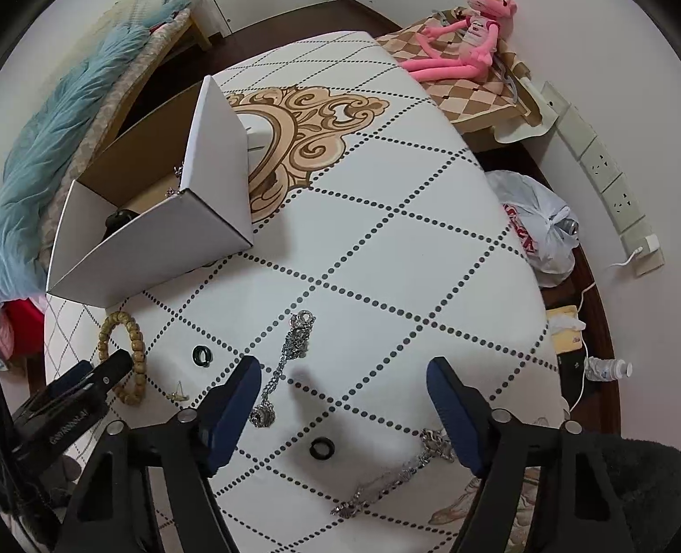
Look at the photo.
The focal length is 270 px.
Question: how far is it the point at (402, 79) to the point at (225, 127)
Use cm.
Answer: 16.0 centimeters

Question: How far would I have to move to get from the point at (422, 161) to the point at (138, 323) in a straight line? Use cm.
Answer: 24.4 centimeters

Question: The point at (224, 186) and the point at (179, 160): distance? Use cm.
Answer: 11.6 centimeters

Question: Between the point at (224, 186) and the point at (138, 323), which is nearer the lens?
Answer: the point at (224, 186)

